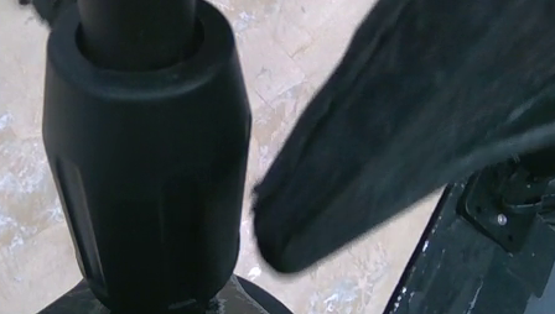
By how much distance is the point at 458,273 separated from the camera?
1.528 ft

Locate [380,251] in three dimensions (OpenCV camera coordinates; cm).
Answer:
(8.1, 7.6, 44.1)

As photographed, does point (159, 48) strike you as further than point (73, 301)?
No

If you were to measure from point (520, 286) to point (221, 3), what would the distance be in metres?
0.353

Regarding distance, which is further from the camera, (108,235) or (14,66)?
(14,66)

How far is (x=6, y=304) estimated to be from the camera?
11.87 inches

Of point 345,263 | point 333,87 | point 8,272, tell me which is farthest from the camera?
point 345,263

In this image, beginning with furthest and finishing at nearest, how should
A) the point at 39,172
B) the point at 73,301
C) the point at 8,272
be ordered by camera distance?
the point at 39,172 → the point at 8,272 → the point at 73,301

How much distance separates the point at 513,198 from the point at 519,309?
9.6 cm

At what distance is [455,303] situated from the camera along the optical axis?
45.7 cm

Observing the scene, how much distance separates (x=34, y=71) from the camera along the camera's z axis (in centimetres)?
33.7

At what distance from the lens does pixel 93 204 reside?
0.063m

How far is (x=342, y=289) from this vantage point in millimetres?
417

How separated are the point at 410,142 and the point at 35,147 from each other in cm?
32.4

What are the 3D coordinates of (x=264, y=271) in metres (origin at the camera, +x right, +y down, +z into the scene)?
(-0.011, 0.083, 0.387)

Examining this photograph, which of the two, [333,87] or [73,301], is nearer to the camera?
[333,87]

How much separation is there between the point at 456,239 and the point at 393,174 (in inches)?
17.58

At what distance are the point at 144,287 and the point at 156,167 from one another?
0.026 meters

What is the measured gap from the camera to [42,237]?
319 millimetres

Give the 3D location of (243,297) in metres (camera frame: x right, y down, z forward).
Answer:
(-0.007, 0.027, 0.102)

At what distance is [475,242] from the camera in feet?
1.574

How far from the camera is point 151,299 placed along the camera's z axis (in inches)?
3.15
